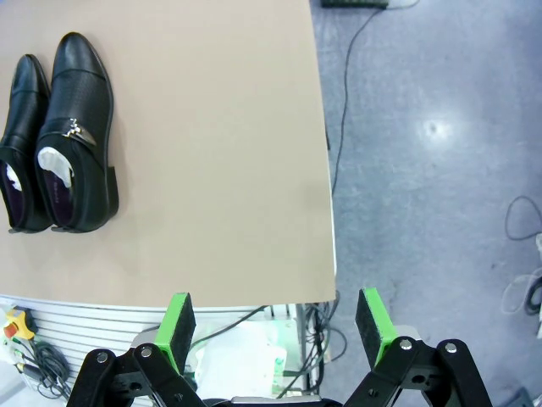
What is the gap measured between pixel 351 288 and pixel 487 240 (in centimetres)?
73.0

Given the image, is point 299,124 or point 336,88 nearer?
point 299,124

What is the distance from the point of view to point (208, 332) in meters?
0.572

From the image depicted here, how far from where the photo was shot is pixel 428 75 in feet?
3.594

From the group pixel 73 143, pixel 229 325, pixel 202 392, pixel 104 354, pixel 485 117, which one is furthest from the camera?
pixel 485 117

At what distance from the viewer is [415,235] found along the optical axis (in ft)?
4.162

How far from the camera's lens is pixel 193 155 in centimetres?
36.8

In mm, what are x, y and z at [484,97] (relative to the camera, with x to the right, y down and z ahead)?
(964, -506, 1084)

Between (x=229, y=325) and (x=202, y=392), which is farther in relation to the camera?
(x=229, y=325)

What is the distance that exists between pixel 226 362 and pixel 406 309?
1.146m

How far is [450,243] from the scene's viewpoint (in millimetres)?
1262

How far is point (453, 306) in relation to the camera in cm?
134.3

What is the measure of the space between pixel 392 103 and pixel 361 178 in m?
0.344

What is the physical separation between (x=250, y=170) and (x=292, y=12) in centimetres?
20.0

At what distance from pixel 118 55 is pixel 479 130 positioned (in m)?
1.388

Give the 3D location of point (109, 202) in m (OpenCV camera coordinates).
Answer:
(-0.210, -0.011, 0.365)

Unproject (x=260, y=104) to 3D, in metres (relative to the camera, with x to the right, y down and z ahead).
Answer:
(-0.012, -0.123, 0.346)

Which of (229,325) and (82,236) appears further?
(229,325)

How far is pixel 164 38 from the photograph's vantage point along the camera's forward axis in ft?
1.086

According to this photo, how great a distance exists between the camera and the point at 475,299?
1325 mm

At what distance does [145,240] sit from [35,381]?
3.182 ft

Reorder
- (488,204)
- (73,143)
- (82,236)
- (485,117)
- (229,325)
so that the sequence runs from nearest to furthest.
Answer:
(73,143)
(82,236)
(229,325)
(485,117)
(488,204)

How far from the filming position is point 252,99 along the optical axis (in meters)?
0.345
